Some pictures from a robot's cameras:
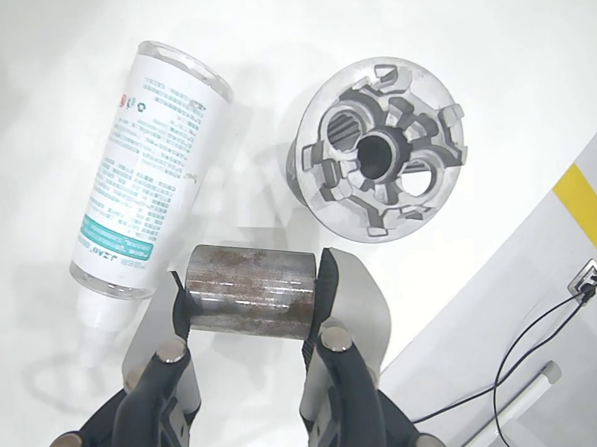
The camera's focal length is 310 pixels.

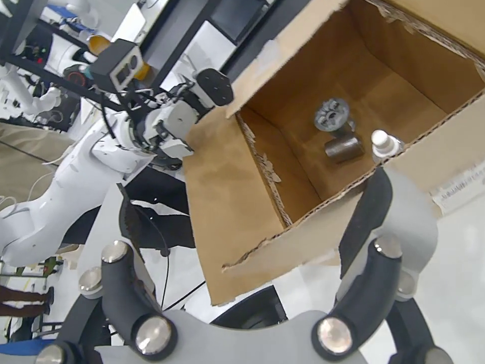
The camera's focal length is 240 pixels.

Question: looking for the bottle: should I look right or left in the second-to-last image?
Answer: left

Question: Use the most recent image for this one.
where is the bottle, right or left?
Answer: right

